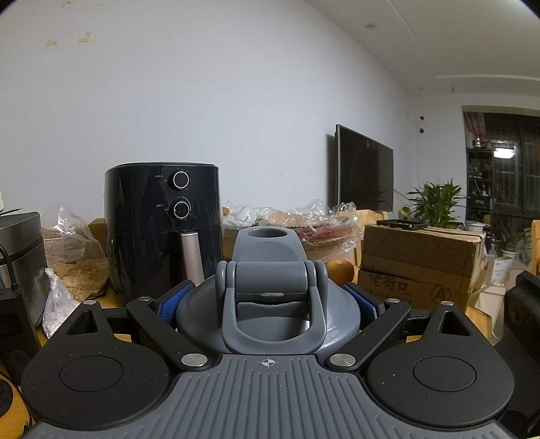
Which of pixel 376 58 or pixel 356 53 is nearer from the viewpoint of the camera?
pixel 356 53

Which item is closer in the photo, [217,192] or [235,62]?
[217,192]

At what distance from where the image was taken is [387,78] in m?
2.132

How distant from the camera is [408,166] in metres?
2.574

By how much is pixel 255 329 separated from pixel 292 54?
156.2cm

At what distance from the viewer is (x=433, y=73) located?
1.948 meters

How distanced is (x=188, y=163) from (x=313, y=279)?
45.1 centimetres

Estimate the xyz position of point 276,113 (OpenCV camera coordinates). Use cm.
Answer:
(4.5, -59.1, 120.6)

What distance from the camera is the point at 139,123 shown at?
2.545ft

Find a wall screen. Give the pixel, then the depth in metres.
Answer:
(365, 172), 1.682 metres

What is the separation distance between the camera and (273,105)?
3.890 ft

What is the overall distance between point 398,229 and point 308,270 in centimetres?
40.3

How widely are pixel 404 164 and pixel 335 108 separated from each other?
1.431 m

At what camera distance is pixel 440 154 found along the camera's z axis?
254.0cm

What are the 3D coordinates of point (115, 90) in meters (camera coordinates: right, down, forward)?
(-0.551, -0.497, 0.685)

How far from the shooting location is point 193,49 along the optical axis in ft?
2.793

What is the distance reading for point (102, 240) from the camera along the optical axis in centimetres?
60.2

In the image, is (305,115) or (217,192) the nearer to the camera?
(217,192)
